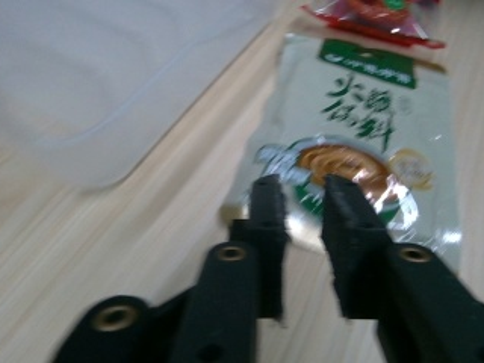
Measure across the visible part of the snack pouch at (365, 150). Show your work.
Actual size ≈ 12.5 cm
Opposite edges: (254, 134), (452, 163)
Apparent size = √((452 − 254)² + (163 − 134)²) = 200 px
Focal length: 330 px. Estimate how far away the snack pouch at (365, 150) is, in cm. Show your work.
Depth = focal length × actual size ÷ apparent size = 330 × 12.5 ÷ 200 = 20.6 cm
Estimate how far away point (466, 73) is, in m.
0.258
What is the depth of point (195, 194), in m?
0.182
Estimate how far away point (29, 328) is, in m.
0.140
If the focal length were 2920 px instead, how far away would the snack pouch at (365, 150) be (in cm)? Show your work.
Depth = focal length × actual size ÷ apparent size = 2920 × 12.5 ÷ 200 = 182.5 cm
